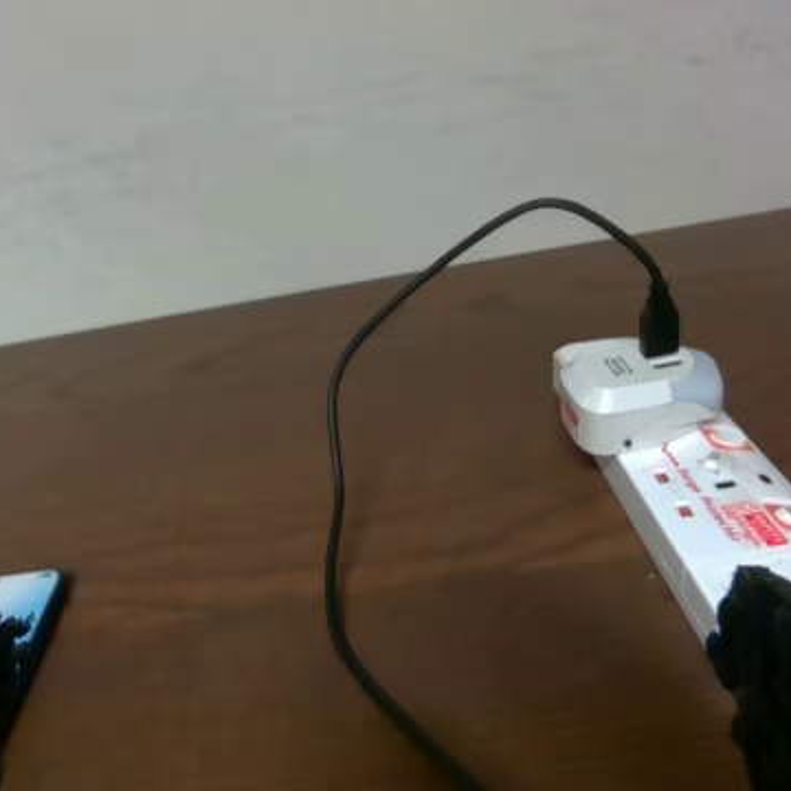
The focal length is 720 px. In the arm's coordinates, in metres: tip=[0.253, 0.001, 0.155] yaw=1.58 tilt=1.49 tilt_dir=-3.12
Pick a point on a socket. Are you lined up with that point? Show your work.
Socket: pixel (732, 517)
Spot straight below the gripper: below the picture
Offset right in the picture ≈ 0.138 m
Offset up in the picture ≈ 0.159 m
Picture right, in the arm's axes = (cos(yaw), sin(yaw)) = (cos(1.58), sin(1.58)) = (-0.009, 1.000)
Picture up, in the arm's axes = (-sin(yaw), cos(yaw)) = (-1.000, -0.009)
Move = offset right · picture right + offset up · picture up = 0.138 · (-0.009, 1.000) + 0.159 · (-1.000, -0.009) = (-0.160, 0.137) m
Goal = tip + move = (0.253, 0.001) + (-0.160, 0.137) = (0.093, 0.138) m
Length of the move = √((-0.160)² + 0.137²) = 0.211 m
Lined up (within 0.02 m)? 0.211 ≥ 0.02, so no
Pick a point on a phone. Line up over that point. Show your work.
Phone: pixel (25, 594)
Spot straight below the gripper: below the picture
Offset right in the picture ≈ -0.180 m
Offset up in the picture ≈ 0.187 m
Picture right, in the arm's axes = (cos(yaw), sin(yaw)) = (cos(1.58), sin(1.58)) = (-0.009, 1.000)
Picture up, in the arm's axes = (-sin(yaw), cos(yaw)) = (-1.000, -0.009)
Move = offset right · picture right + offset up · picture up = -0.180 · (-0.009, 1.000) + 0.187 · (-1.000, -0.009) = (-0.185, -0.182) m
Goal = tip + move = (0.253, 0.001) + (-0.185, -0.182) = (0.068, -0.181) m
Length of the move = √((-0.185)² + (-0.182)²) = 0.260 m
Lined up already (within 0.02 m)? 0.260 ≥ 0.02, so no
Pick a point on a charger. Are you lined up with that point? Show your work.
Charger: pixel (636, 396)
Spot straight below the gripper: below the picture
Offset right in the picture ≈ 0.119 m
Offset up in the picture ≈ 0.214 m
Picture right, in the arm's axes = (cos(yaw), sin(yaw)) = (cos(1.58), sin(1.58)) = (-0.009, 1.000)
Picture up, in the arm's axes = (-sin(yaw), cos(yaw)) = (-1.000, -0.009)
Move = offset right · picture right + offset up · picture up = 0.119 · (-0.009, 1.000) + 0.214 · (-1.000, -0.009) = (-0.215, 0.117) m
Goal = tip + move = (0.253, 0.001) + (-0.215, 0.117) = (0.038, 0.118) m
Length of the move = √((-0.215)² + 0.117²) = 0.245 m
Lined up (within 0.02 m)? 0.245 ≥ 0.02, so no
